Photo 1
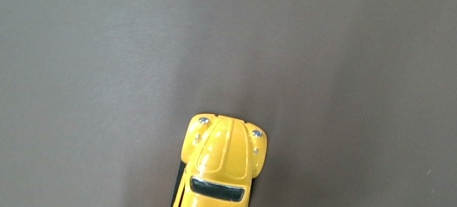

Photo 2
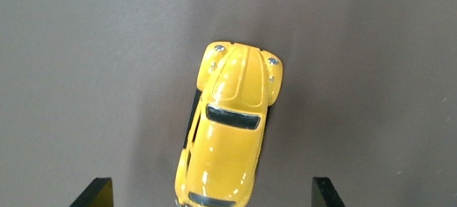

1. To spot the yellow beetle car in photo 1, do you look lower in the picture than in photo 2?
yes
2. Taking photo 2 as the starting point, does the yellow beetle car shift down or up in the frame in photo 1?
down
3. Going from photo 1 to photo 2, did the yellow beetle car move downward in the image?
no
